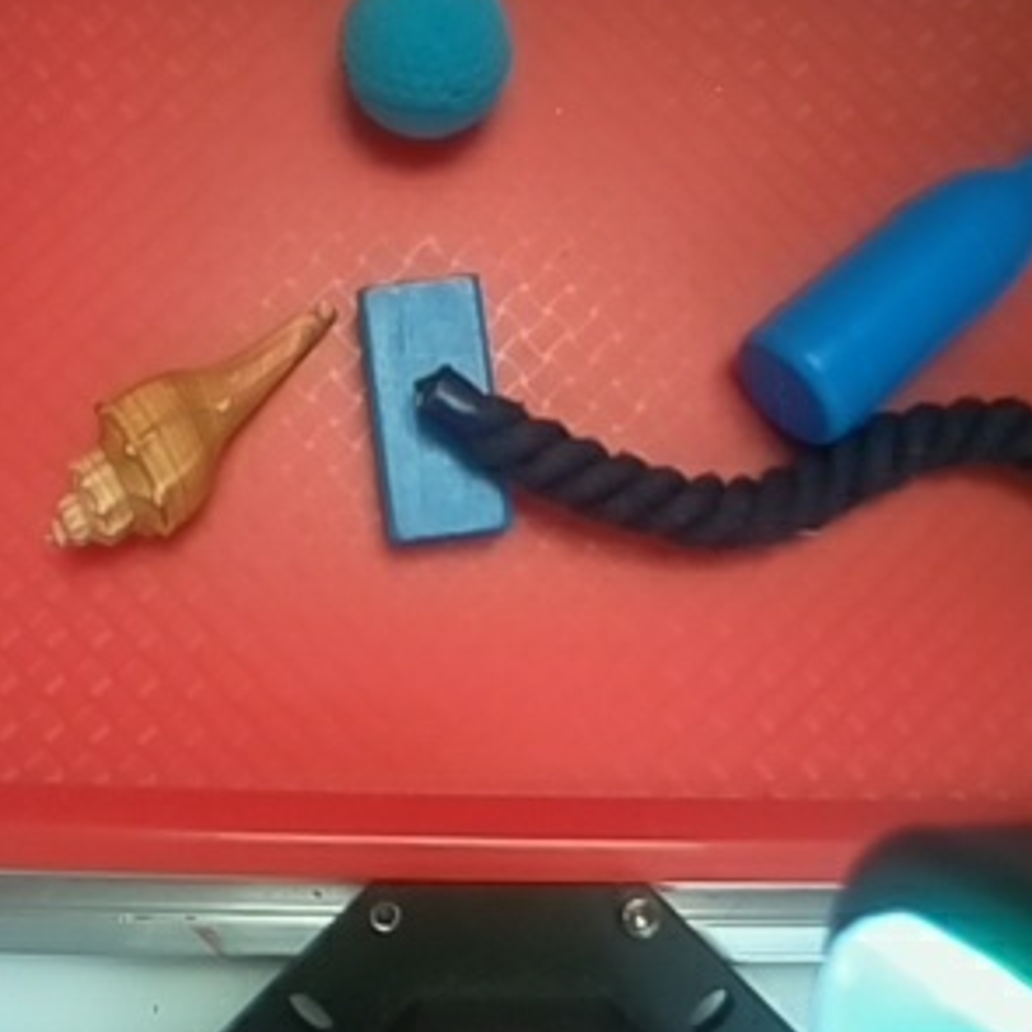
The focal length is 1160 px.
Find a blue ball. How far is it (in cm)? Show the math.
Location: (428, 47)
Edges: (344, 50), (512, 50)
Span in pixels = 512 - 344 = 168 px
Actual span ≈ 3.9 cm
Depth = focal length * actual span / span in pixels = 1160 * 3.9 / 168 = 26.9 cm
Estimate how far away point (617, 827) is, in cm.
27.9
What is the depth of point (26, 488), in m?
0.29
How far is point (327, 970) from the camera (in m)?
0.27
